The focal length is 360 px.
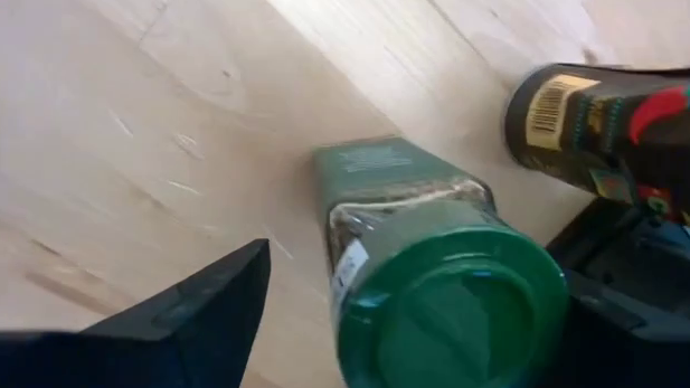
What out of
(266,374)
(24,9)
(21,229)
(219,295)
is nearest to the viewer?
(219,295)

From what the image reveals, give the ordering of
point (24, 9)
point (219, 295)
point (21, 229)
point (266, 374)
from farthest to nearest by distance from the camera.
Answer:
point (266, 374), point (21, 229), point (24, 9), point (219, 295)

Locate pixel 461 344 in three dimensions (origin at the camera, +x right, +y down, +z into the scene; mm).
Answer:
(22, 29, 70)

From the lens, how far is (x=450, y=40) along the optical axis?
156mm

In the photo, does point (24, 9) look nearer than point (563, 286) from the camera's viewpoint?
No

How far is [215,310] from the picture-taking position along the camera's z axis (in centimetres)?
6.9

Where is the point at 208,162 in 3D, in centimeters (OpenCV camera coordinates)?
(-6.1, -1.4, 16.2)

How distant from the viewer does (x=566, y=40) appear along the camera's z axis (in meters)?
0.160

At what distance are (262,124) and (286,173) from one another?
24 millimetres

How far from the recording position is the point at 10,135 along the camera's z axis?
153 mm

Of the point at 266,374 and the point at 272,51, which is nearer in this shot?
the point at 272,51

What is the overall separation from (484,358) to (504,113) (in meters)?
0.126

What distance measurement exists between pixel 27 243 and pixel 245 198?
0.102 m

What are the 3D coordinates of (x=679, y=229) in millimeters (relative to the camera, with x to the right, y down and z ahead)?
(135, 14, 145)

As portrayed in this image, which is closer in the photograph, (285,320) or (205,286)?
(205,286)

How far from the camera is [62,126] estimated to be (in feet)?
0.503

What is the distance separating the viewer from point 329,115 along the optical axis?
0.161m

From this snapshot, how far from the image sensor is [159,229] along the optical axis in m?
0.169

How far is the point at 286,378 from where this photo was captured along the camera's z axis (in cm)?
19.8

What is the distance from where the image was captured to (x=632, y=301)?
0.067 metres

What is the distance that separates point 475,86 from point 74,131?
17.5 cm

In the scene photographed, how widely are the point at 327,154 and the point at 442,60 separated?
0.065 meters

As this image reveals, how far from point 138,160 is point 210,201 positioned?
0.116 feet
